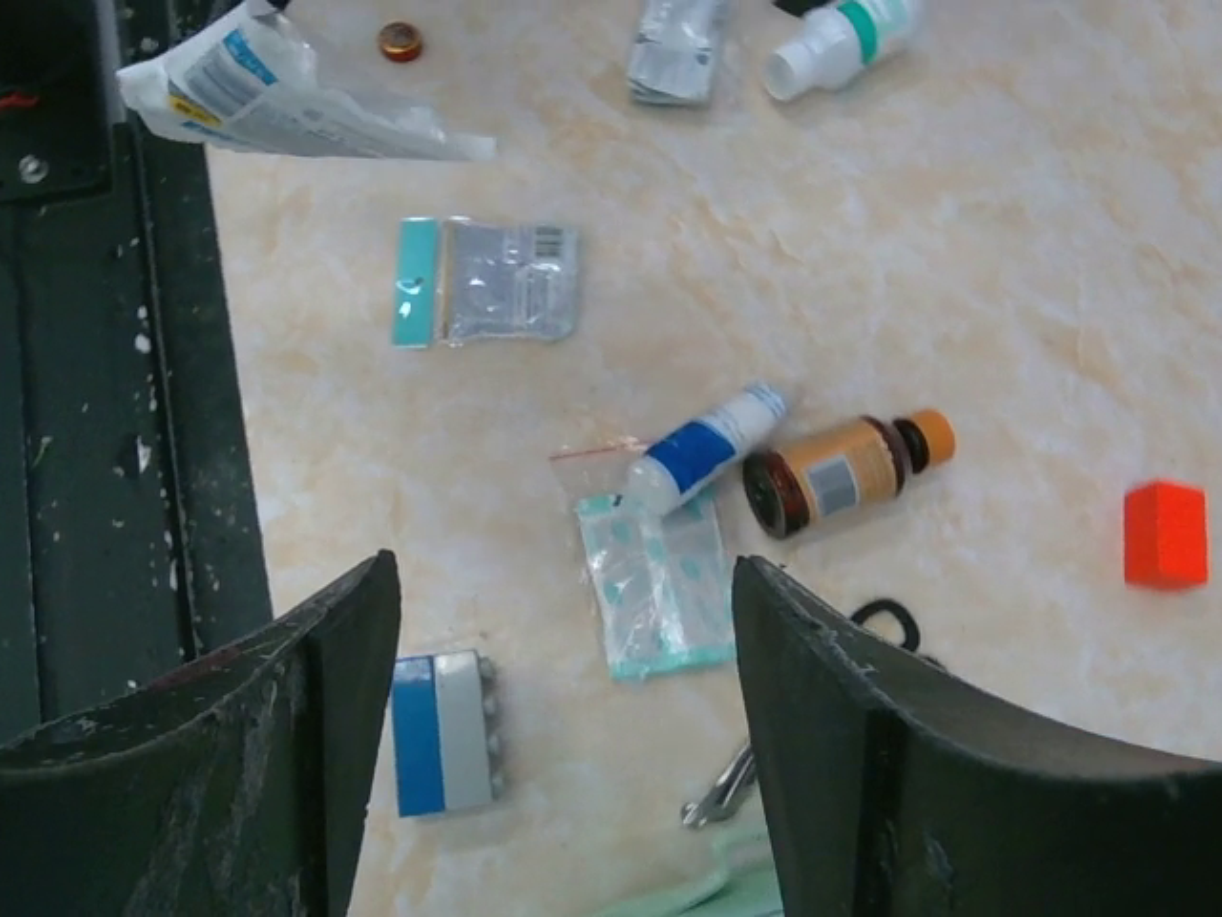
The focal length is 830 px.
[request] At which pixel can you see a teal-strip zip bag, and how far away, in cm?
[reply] (x=489, y=281), 44 cm
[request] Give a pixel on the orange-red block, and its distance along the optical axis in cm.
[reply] (x=1163, y=533), 40 cm
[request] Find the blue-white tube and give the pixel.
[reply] (x=707, y=446)
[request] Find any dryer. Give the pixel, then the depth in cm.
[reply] I'd need a view that shows the dryer, and this one doesn't.
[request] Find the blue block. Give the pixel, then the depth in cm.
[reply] (x=447, y=734), 34 cm
